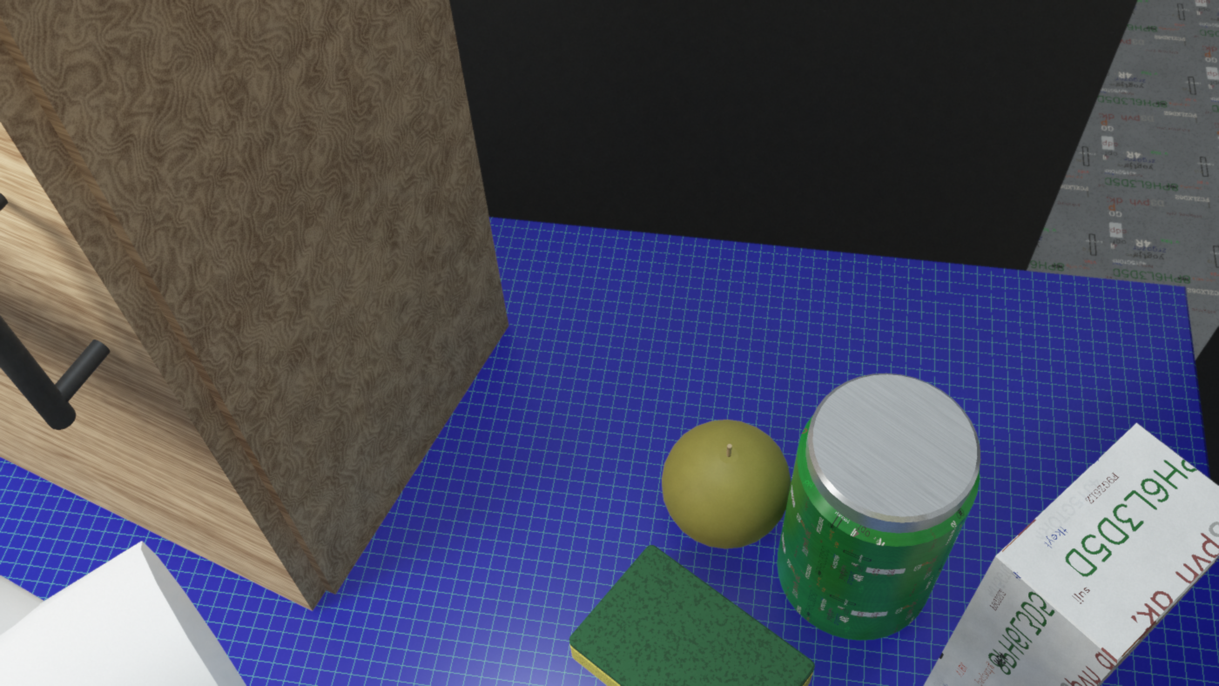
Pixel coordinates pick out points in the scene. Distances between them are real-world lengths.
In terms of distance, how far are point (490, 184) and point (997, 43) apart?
1.803 ft

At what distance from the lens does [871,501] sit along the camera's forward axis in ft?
1.798

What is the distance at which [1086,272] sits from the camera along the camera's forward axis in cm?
194.4

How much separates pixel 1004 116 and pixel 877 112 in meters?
0.116

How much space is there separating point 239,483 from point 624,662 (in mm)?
219

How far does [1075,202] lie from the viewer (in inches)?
79.70

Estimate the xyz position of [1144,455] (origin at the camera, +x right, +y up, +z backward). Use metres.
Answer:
(0.233, -0.049, -0.528)

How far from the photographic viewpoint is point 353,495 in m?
0.664

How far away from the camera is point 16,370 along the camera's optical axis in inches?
17.23

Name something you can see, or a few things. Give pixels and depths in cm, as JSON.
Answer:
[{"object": "sponge", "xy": [680, 635], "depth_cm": 64.2}]

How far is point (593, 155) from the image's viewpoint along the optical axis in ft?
4.163

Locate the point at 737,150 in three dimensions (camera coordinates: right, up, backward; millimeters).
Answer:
(129, 195, -1229)

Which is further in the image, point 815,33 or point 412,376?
point 815,33

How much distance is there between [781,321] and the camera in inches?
30.84

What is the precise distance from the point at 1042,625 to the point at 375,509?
0.369m

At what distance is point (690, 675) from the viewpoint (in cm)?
63.0

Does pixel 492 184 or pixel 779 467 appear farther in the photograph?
pixel 492 184

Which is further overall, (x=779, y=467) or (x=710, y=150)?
(x=710, y=150)
